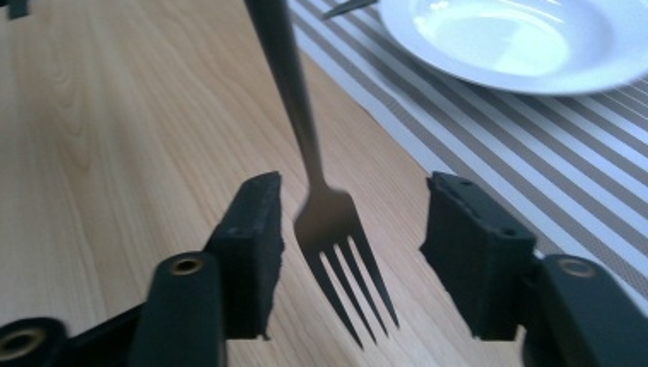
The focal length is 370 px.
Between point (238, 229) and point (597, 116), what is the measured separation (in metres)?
0.296

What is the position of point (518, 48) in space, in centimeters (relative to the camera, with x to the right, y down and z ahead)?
(16.4, -11.4, 31.1)

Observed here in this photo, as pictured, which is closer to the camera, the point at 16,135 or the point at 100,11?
the point at 16,135

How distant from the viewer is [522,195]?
9.06 inches

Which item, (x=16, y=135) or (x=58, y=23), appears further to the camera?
(x=58, y=23)

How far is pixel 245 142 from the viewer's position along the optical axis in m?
0.268

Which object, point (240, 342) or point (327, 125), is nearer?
point (240, 342)

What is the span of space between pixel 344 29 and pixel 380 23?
3.6 cm

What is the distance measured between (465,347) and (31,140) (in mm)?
328

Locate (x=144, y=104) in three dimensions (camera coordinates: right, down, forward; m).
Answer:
(-0.145, -0.064, 0.299)

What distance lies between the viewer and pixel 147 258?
0.216 metres

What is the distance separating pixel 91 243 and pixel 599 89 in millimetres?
329

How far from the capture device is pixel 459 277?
0.274 feet

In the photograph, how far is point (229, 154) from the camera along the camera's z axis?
0.861 feet

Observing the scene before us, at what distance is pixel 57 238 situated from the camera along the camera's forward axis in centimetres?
22.8

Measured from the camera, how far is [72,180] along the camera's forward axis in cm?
25.5

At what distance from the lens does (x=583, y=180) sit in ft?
0.772

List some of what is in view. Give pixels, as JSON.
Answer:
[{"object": "fork", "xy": [317, 159]}]
